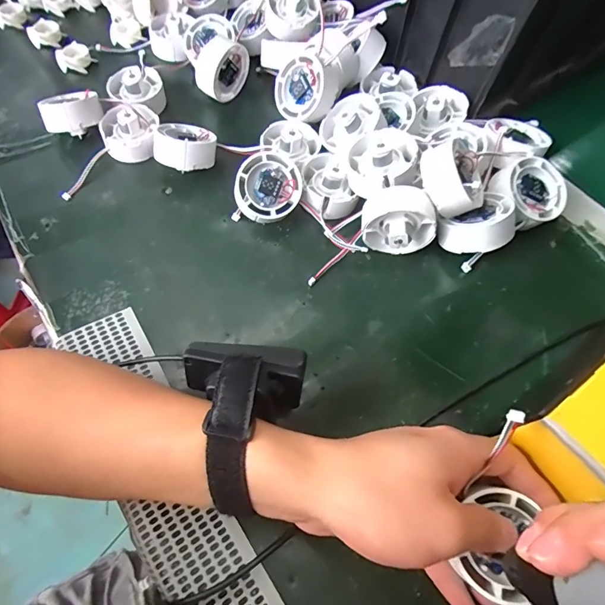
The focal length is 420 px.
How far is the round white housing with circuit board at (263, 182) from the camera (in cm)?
35.7
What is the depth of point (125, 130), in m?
0.384
